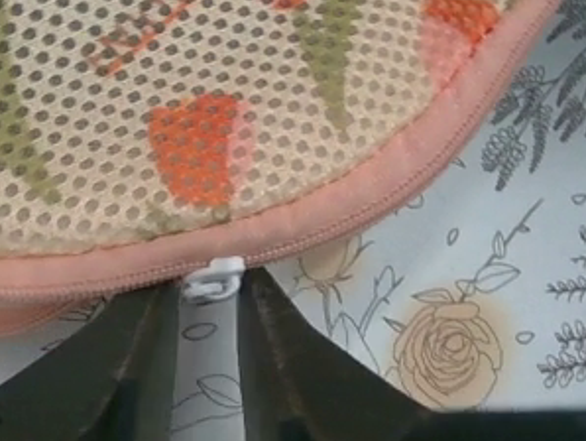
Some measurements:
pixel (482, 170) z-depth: 19.1 cm
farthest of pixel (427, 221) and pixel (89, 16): pixel (427, 221)
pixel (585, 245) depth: 19.8 cm
